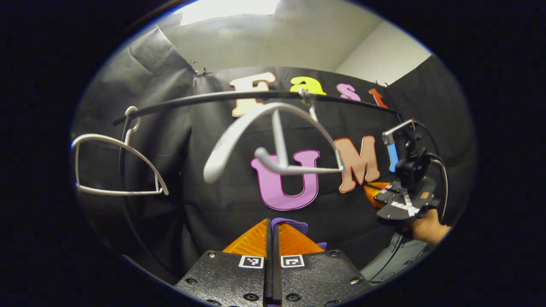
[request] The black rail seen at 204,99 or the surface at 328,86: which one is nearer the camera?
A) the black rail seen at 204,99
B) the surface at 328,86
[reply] A
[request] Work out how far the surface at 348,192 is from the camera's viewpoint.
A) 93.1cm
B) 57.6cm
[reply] B
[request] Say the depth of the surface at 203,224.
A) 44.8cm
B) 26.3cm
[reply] A
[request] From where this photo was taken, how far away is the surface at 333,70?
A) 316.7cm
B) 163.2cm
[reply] B
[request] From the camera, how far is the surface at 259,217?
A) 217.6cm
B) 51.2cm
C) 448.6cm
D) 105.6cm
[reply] B
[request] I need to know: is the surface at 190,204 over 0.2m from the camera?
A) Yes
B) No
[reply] A
